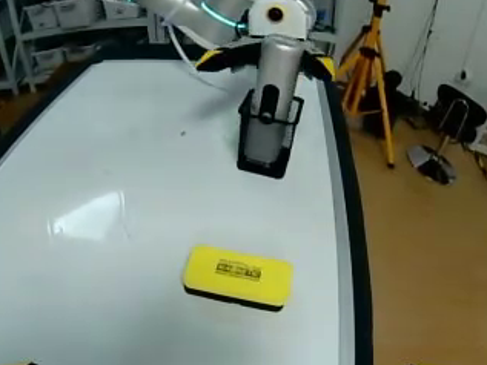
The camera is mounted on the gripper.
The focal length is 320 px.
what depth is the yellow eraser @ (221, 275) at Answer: 33.0 cm.
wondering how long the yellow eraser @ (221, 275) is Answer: 10.9 cm.
